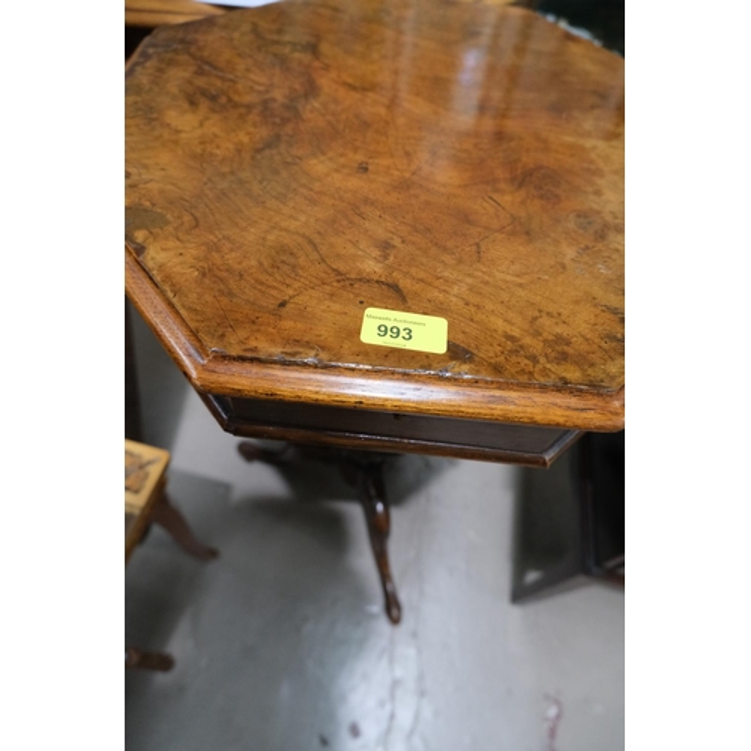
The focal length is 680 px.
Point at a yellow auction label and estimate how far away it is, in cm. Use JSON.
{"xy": [404, 331], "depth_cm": 34.3}
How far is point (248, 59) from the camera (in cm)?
46.9
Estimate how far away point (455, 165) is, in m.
0.424
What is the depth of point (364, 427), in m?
0.382
